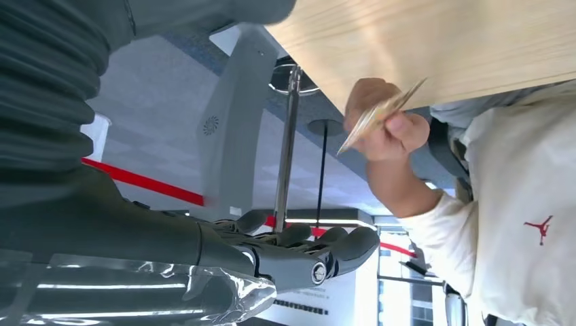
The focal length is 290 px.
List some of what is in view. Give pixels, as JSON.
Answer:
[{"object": "thin tan card", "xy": [381, 112]}]

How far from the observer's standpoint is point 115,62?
1.82m
